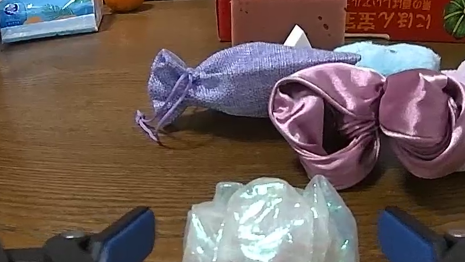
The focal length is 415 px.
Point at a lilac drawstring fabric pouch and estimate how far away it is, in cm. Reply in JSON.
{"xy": [247, 83], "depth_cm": 23.6}
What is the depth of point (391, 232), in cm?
12.5
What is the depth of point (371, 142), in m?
0.22
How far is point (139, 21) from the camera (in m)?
0.52
